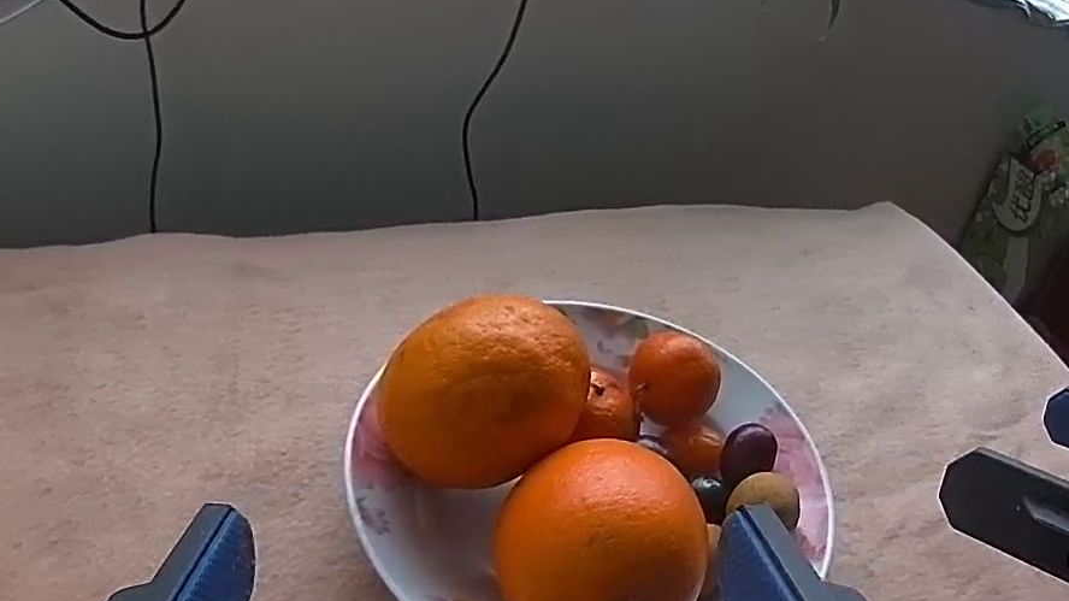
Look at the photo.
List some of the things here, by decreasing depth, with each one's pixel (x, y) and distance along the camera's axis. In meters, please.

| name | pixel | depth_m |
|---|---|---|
| brown round fruit | [674, 377] | 0.272 |
| brown round fruit | [695, 447] | 0.270 |
| brown round fruit | [609, 411] | 0.266 |
| dark purple fruit | [749, 449] | 0.255 |
| brown round fruit | [775, 490] | 0.232 |
| large orange fruit | [486, 386] | 0.214 |

